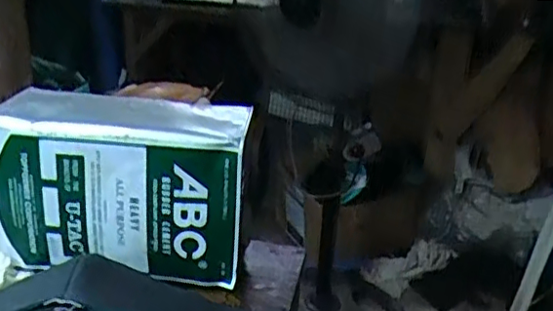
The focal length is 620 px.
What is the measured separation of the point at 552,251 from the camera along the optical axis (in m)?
1.455

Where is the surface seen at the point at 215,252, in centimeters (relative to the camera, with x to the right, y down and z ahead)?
(-5.6, 8.8, 56.1)

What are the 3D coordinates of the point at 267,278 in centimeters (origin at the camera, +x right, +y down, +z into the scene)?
(-0.9, 12.1, 60.7)

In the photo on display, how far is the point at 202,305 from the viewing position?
49.8 centimetres

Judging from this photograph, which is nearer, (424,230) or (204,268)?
(204,268)

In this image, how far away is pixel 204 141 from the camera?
532mm

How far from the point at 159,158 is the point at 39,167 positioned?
0.352 ft

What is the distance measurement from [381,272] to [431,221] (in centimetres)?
22.2

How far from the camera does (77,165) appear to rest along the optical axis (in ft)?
1.762

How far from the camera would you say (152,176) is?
21.23 inches

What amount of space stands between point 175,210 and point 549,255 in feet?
3.933

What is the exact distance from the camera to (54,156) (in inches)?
21.10

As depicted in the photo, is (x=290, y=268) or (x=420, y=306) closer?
(x=290, y=268)

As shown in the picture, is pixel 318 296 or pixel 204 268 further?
pixel 318 296

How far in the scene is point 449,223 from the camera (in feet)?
6.151

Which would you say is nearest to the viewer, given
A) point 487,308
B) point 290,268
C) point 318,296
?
point 290,268

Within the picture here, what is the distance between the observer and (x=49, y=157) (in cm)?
53.7

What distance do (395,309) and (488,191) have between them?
0.451 metres

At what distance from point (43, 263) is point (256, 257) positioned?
0.209m

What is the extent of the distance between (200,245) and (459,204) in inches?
56.85

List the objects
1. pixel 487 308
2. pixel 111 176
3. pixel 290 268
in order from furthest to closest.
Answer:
1. pixel 487 308
2. pixel 290 268
3. pixel 111 176

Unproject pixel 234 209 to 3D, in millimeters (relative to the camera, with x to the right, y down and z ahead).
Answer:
(-37, 48, 549)

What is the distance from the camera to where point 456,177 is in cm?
176.6
